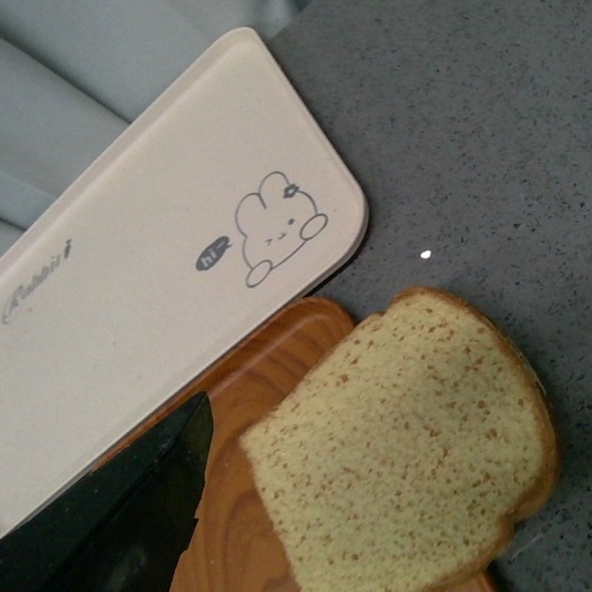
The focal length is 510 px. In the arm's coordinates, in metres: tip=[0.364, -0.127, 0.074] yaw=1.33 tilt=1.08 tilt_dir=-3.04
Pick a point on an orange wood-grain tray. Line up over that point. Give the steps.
Orange wood-grain tray: pixel (236, 554)
Where the gripper would land: (543, 465)
Offset right in the image ≈ -0.169 m
Offset up in the image ≈ -0.032 m
Image right, in the arm's axes = (cos(yaw), sin(yaw)) = (cos(1.33), sin(1.33)) = (0.238, 0.971)
Image up, in the arm's axes = (-sin(yaw), cos(yaw)) = (-0.971, 0.238)
Move = offset right × image right + offset up × image up = -0.169 × (0.238, 0.971) + (-0.032) × (-0.971, 0.238) = (-0.009, -0.172) m
Target = tip + move = (0.364, -0.127) + (-0.009, -0.172) = (0.355, -0.299) m
Length of the move = √((-0.009)² + (-0.172)²) = 0.172 m
Lined up to begin with (within 0.02 m)? 0.172 ≥ 0.02, so no
